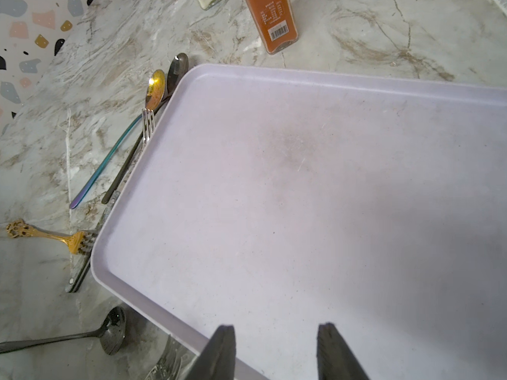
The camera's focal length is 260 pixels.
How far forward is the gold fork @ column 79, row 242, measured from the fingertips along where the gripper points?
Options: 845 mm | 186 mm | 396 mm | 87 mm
186 mm
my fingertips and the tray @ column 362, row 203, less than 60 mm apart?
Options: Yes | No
No
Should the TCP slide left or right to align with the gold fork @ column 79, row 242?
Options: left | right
left
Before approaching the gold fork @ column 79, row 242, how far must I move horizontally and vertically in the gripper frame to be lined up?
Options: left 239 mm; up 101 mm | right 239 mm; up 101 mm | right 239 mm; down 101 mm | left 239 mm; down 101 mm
left 239 mm; down 101 mm
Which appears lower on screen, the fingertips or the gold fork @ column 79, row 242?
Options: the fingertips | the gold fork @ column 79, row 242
the fingertips
